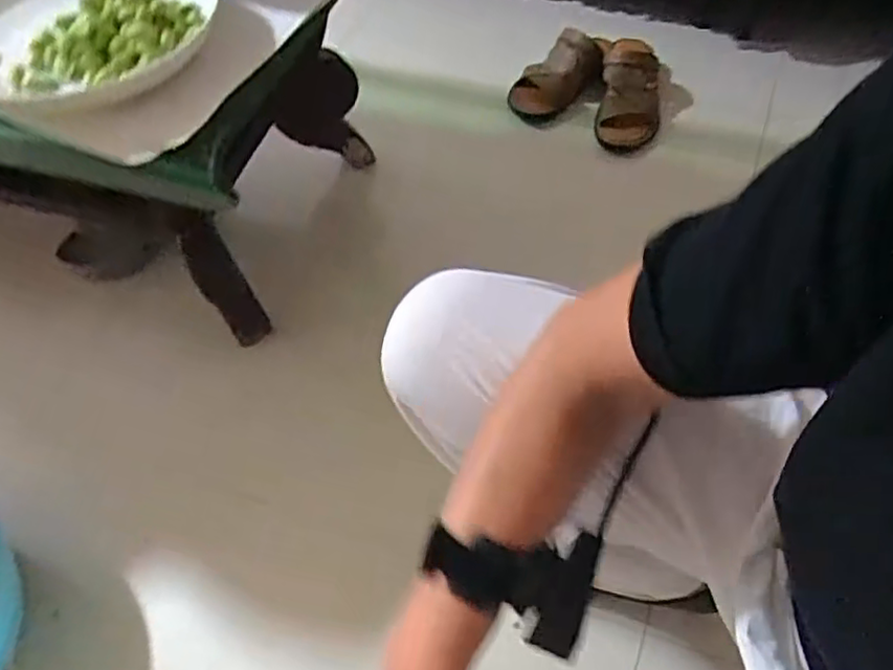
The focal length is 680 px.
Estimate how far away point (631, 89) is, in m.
1.177
